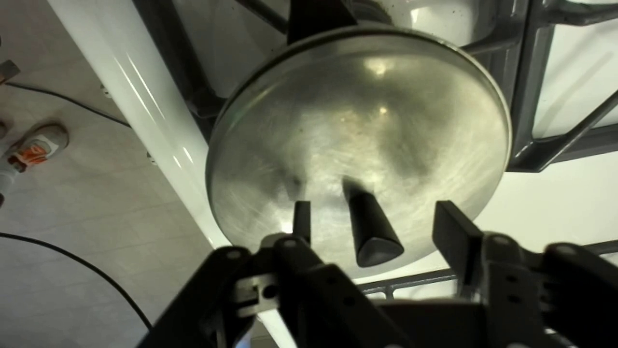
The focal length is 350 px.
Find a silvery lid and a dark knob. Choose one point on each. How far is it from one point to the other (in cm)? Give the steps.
Silvery lid: pixel (358, 126), depth ~ 14.1 cm
Dark knob: pixel (370, 232), depth ~ 14.6 cm
Offset across the image ~ 4.3 cm
Depth offset = 14.6 - 14.1 = 0.5 cm
Distance = sqrt(offset across the image**2 + depth offset**2) = sqrt(4.3**2 + 0.5**2) = 4.3 cm
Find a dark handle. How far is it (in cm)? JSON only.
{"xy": [319, 20], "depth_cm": 14.9}
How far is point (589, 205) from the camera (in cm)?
36.1
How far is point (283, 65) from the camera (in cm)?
12.8
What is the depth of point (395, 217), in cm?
18.0
